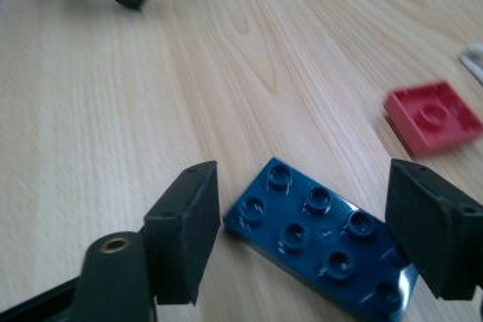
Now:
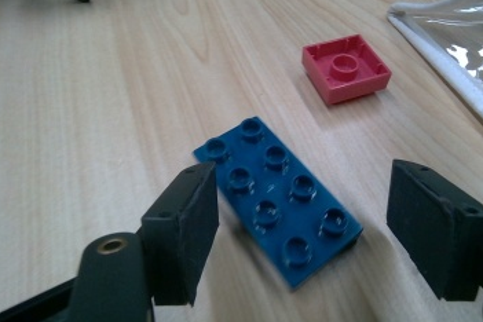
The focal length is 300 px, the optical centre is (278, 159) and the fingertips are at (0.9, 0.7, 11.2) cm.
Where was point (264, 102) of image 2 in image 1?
[344, 147]
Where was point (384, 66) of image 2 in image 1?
[481, 123]
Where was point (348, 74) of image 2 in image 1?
[436, 126]
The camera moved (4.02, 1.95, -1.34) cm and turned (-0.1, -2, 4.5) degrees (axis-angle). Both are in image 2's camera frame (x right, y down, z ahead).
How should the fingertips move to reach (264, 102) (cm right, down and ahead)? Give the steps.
Match in image 1: (344, 147)
Lens distortion: small
With the camera's turn undone = (344, 147) rotated by (0.1, 2, -4.5) degrees = (354, 141)
Shift in x = 354 - 264 = 90 px
Pixels from centre = 354 - 278 = 76 px
Depth = (focal length · move right - pixels from centre · move ahead) / shift = (300 · 4.02 - 76 · (-1.34)) / 90 = (1206 - (-101.84)) / 90 = 1307.84 / 90 = 14.5 cm
Right of the camera = (x - centre x) · depth / focal length = (264 - 278) · 14.5 / 300 = -0.7 cm
Down from the camera = (y - centre y) · depth / focal length = (102 - 159) · 14.5 / 300 = -2.8 cm
Offset = (right, down, depth) - fingertips = (-0.7, -2.8, 14.5) - (0.9, 0.7, 11.2) = (-1.6, -3.5, 3.3) cm
If I closed now, would that point be between the fingertips? no
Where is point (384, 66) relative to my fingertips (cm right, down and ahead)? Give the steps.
Match in image 1: (481, 123)
Lens distortion: small
With the camera's turn undone = (481, 123) rotated by (0.1, 2, -4.5) degrees = (493, 105)
Shift in x = 493 - 384 = 109 px
Pixels from centre = 493 - 278 = 215 px
Depth = (focal length · move right - pixels from centre · move ahead) / shift = (300 · 4.02 - 215 · (-1.34)) / 109 = (1206 - (-288.1)) / 109 = 1494.1 / 109 = 13.7 cm
Right of the camera = (x - centre x) · depth / focal length = (384 - 278) · 13.7 / 300 = 4.8 cm
Down from the camera = (y - centre y) · depth / focal length = (66 - 159) · 13.7 / 300 = -4.2 cm
Offset = (right, down, depth) - fingertips = (4.8, -4.2, 13.7) - (0.9, 0.7, 11.2) = (3.9, -4.9, 2.5) cm
If I closed now, would that point be between the fingertips? no
